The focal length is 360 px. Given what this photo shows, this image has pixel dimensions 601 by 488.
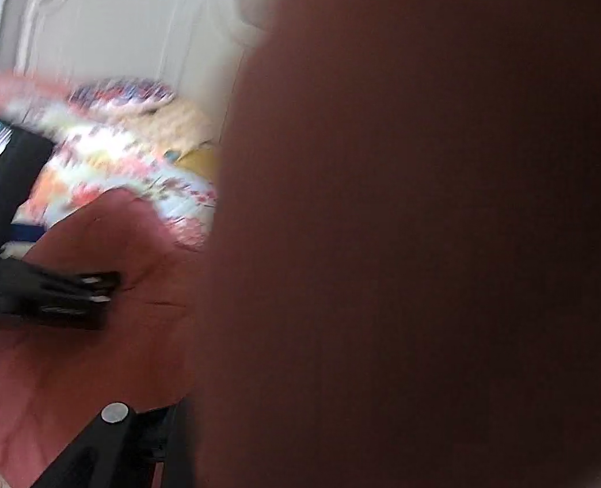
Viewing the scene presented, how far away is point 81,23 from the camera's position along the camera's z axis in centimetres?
110.5

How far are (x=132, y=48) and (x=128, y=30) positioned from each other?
81mm

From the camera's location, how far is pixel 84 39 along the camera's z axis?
113.4cm

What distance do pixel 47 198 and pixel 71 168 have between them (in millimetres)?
75

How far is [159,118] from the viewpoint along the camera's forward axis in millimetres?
981

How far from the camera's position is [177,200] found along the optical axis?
501 mm

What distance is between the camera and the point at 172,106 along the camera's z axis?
3.511ft

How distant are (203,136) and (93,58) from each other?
70.0cm

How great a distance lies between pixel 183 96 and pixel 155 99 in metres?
0.207

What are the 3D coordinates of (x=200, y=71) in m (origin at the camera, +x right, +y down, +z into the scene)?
(-0.362, -0.604, 1.113)

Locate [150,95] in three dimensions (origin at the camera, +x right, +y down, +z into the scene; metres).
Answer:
(-0.473, -0.453, 0.964)

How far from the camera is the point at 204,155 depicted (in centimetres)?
106.5

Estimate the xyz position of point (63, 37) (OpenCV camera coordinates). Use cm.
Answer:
(-111.1, -92.1, 114.5)

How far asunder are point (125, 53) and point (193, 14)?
0.333 metres

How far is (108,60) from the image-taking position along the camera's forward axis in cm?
115.4

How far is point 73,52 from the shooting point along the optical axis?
116.7 centimetres

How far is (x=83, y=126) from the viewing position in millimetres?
505
